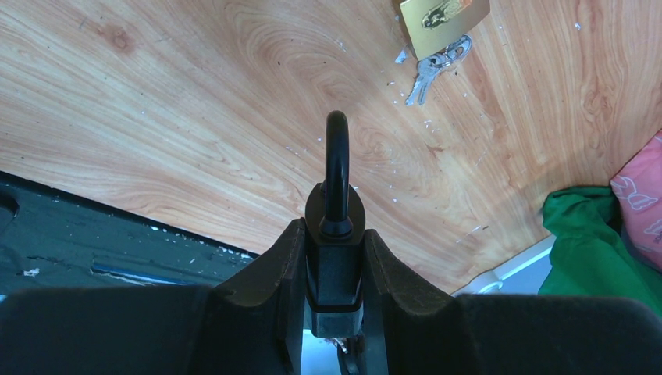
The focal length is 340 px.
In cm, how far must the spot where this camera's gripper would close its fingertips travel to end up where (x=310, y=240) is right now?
2.5

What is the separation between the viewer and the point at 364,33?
21.7 centimetres

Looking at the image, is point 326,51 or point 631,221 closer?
point 326,51

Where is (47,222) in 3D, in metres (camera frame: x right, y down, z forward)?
(-0.206, 0.022, 0.237)

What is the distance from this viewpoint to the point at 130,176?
23.6 centimetres

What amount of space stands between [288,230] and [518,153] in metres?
0.341

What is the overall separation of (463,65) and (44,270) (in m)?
0.368

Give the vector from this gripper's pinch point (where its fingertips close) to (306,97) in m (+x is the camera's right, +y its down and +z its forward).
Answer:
(-0.021, -0.084, 0.087)

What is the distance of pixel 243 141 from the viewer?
246 millimetres

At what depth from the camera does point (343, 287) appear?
0.132 meters

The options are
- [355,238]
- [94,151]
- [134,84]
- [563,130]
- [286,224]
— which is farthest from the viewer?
[563,130]

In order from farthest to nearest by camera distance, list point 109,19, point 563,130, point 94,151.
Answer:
point 563,130, point 94,151, point 109,19

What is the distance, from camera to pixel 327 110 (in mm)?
251

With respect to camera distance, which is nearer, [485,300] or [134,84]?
[485,300]

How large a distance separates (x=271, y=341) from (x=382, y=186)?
28.8 cm

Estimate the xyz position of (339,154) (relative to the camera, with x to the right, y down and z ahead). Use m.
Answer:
(0.001, -0.012, 0.114)

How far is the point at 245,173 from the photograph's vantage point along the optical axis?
0.268 m

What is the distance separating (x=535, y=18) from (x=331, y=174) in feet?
0.793

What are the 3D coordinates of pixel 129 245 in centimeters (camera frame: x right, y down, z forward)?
(-17.5, 4.6, 28.2)

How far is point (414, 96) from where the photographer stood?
0.268 metres

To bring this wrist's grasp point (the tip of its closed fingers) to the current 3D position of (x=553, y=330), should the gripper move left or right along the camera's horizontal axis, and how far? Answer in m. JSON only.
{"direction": "right", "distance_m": 0.022}

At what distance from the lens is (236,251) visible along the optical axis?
34.0 centimetres

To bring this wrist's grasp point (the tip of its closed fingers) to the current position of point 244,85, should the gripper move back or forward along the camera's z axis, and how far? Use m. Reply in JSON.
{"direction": "forward", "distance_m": 0.066}

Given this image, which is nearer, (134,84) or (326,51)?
(134,84)

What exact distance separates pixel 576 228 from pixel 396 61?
39.0cm

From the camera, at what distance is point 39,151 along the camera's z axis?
201 millimetres

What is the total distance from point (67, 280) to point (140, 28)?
0.229 meters
